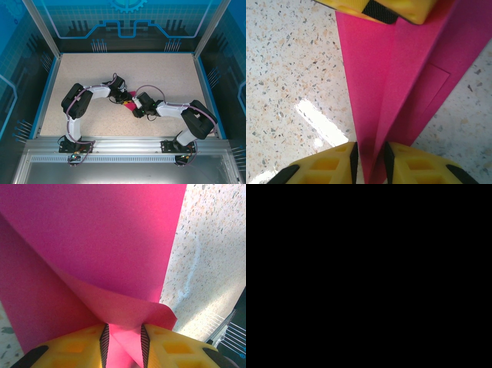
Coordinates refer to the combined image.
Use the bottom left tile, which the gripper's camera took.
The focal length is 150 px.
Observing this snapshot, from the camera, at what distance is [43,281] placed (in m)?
0.057

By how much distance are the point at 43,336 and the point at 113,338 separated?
0.050 meters

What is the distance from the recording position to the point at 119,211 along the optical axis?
6.7 centimetres

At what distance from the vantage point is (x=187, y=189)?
0.092 meters

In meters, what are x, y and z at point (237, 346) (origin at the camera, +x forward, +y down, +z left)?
(0.587, 0.282, -0.455)

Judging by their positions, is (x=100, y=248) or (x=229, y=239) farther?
(x=229, y=239)

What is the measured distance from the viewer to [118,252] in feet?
0.246

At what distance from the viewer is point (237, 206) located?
156 millimetres

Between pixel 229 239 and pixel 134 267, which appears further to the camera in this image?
pixel 229 239

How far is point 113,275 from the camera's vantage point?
0.258 ft

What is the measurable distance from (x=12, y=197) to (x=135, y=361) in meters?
0.156

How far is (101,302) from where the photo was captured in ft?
0.260

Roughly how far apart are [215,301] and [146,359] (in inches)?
10.00

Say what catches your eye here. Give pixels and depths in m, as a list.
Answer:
- paper [115, 260]: 0.076 m

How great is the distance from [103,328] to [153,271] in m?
0.048

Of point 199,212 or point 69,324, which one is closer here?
point 69,324

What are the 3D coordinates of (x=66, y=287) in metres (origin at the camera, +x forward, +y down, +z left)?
(0.065, 0.005, 0.025)

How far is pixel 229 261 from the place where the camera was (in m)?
0.224
